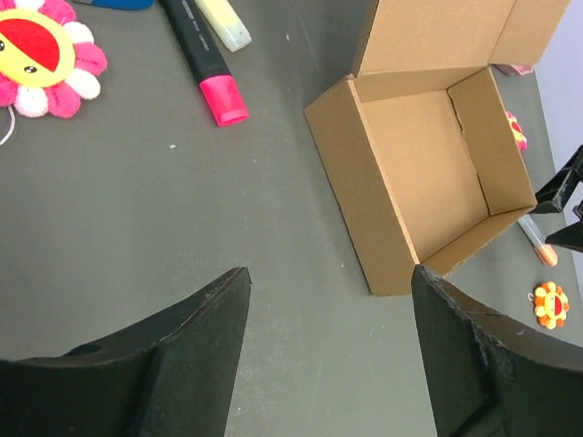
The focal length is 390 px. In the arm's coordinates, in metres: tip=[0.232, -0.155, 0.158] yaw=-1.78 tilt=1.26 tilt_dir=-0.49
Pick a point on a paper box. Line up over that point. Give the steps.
Paper box: at (414, 138)
Going straight down, the gripper lands at: (189, 301)
Offset right in the image ≈ 0.237 m
Offset up in the image ≈ 0.198 m
Image right, in the arm's axes = (cos(yaw), sin(yaw)) = (cos(-1.78), sin(-1.78)) = (-0.208, -0.978)
Image up, in the arm's axes = (-sin(yaw), cos(yaw)) = (0.978, -0.208)
Move = offset right × image right + offset up × image up = 0.237 × (-0.208, -0.978) + 0.198 × (0.978, -0.208) = (0.144, -0.273) m
New position = tip + move = (0.232, -0.155) + (0.144, -0.273) = (0.376, -0.428) m
Distance to move = √(0.144² + (-0.273)²) = 0.309 m
Lined up before moving (within 0.02 m)? 0.309 ≥ 0.02, so no
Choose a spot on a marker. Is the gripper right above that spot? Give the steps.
Marker: at (206, 62)
Going straight down, the gripper lands at: (189, 301)
Offset right in the image ≈ -0.014 m, ignoring height (the point only appears right of the landing spot because of the viewpoint)
Offset up in the image ≈ 0.165 m
Image right, in the arm's axes = (cos(yaw), sin(yaw)) = (cos(-1.78), sin(-1.78)) = (-0.208, -0.978)
Image up, in the arm's axes = (-sin(yaw), cos(yaw)) = (0.978, -0.208)
Move = offset right × image right + offset up × image up = -0.014 × (-0.208, -0.978) + 0.165 × (0.978, -0.208) = (0.164, -0.021) m
New position = tip + move = (0.232, -0.155) + (0.164, -0.021) = (0.396, -0.176) m
Distance to move = √(0.164² + (-0.021)²) = 0.165 m
Lined up (within 0.02 m)? 0.165 ≥ 0.02, so no
